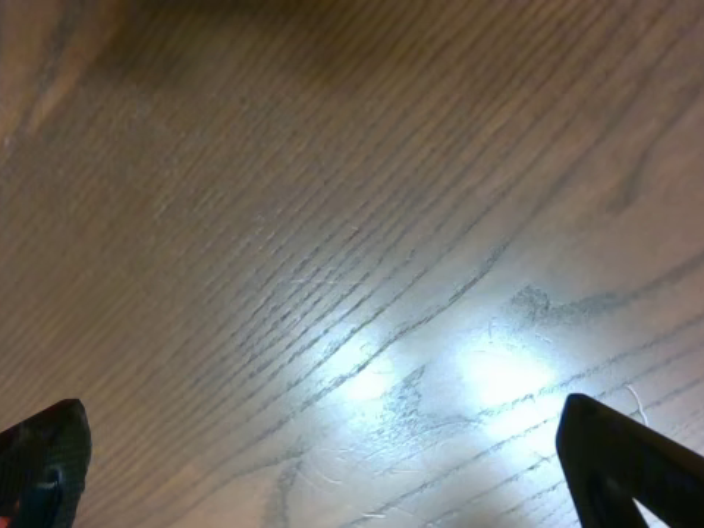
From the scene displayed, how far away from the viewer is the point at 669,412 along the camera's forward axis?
21.9cm

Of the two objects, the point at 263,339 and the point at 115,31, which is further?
the point at 263,339

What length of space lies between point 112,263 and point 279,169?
3.23 inches

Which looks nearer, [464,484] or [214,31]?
[214,31]

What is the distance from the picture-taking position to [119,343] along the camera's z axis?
20.6 cm

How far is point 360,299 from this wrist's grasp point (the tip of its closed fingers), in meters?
0.108

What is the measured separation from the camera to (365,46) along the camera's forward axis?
0.170 meters

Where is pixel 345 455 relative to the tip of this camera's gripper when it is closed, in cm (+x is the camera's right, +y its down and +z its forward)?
(0.3, 5.6, 13.0)

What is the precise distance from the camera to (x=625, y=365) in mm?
211

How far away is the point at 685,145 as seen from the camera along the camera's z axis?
0.598 ft

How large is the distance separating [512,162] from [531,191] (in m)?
0.014

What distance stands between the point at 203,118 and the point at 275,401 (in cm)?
12.6

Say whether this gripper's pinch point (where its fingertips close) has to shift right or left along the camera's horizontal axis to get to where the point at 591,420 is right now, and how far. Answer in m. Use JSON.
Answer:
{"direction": "right", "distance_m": 0.049}

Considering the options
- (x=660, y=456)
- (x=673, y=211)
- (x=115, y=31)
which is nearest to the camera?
(x=660, y=456)

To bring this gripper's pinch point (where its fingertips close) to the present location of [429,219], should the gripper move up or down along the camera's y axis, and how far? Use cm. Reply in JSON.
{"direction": "up", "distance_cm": 5.2}

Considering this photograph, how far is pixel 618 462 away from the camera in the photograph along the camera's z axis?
79mm

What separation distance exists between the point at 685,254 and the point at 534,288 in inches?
2.32

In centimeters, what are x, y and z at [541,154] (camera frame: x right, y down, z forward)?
(7.1, -4.1, 18.2)

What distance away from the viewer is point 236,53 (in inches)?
6.68

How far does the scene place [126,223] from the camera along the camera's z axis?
0.188m

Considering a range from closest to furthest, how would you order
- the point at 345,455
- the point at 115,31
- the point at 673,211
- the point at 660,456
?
the point at 660,456 < the point at 115,31 < the point at 673,211 < the point at 345,455

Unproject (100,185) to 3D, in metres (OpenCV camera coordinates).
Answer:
(-0.101, -0.031, 0.183)

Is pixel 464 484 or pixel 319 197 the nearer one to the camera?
pixel 319 197

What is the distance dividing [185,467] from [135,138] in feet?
0.512

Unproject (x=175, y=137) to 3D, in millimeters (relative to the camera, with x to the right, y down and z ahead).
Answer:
(-68, -49, 178)

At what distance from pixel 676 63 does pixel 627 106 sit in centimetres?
2.0

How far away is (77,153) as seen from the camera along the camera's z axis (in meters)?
0.179
